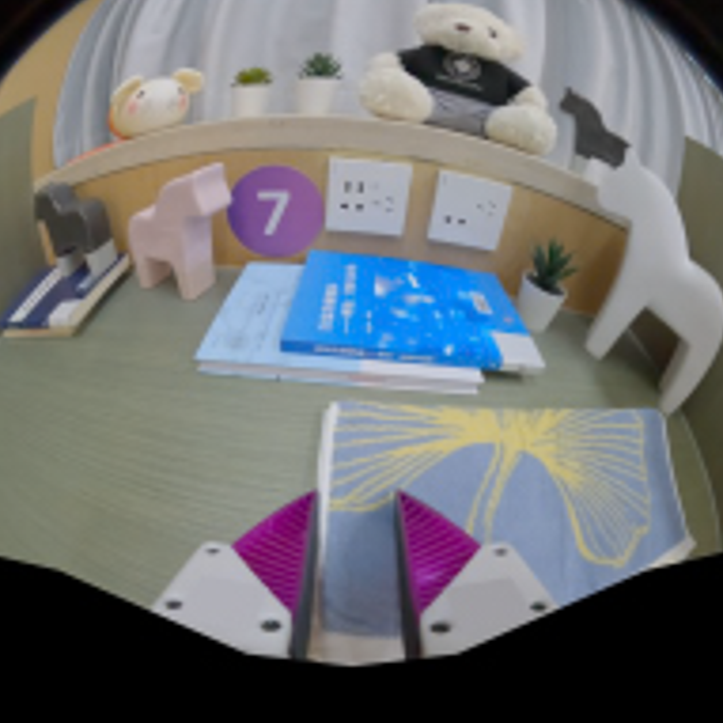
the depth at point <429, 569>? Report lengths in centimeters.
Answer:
9.1 centimeters.
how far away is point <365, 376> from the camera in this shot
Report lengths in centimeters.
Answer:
That's 26.8 centimeters.
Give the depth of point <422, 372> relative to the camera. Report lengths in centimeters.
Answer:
The depth is 26.9 centimeters.
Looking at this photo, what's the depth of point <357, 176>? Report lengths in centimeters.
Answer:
Somewhere near 31.7 centimeters.
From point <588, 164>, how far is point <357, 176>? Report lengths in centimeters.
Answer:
It comes to 34.8 centimeters.
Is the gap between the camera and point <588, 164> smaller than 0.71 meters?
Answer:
yes
